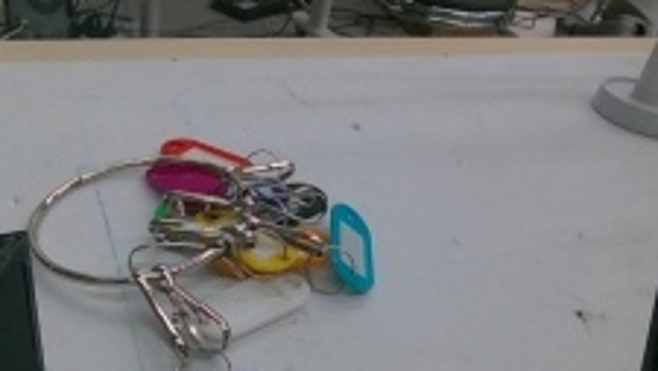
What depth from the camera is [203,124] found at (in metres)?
0.33

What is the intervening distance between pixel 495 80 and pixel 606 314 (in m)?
0.23

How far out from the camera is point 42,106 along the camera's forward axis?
31.9cm

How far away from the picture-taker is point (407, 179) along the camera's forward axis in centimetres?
32.3

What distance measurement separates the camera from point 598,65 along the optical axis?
51.9 centimetres

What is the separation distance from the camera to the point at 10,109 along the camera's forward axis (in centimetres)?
31.2

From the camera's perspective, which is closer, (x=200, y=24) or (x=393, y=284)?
(x=393, y=284)

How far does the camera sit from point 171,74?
37.4 centimetres

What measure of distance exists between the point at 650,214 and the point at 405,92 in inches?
6.16

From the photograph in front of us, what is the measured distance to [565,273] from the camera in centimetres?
28.1

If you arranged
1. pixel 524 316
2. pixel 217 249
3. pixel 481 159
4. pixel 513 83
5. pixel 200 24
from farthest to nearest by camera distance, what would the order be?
pixel 200 24 > pixel 513 83 > pixel 481 159 > pixel 524 316 > pixel 217 249

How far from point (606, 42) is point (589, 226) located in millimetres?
381

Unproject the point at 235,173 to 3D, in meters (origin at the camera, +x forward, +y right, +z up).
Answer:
(0.279, -0.042, 0.005)

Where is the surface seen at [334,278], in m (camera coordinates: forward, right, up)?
(0.249, 0.002, -0.037)

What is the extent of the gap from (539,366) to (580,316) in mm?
39

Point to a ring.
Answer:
(244,226)

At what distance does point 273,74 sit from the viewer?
398 mm

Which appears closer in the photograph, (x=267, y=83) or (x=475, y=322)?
(x=475, y=322)
